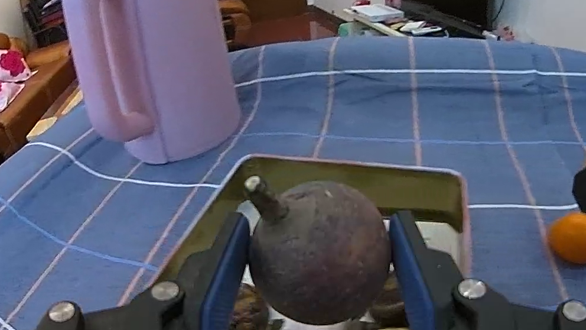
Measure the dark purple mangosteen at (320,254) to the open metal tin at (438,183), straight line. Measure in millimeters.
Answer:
I'd say 142 mm.
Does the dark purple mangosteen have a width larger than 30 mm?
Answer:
yes
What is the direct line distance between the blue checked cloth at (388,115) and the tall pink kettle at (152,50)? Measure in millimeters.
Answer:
Estimated: 234 mm.
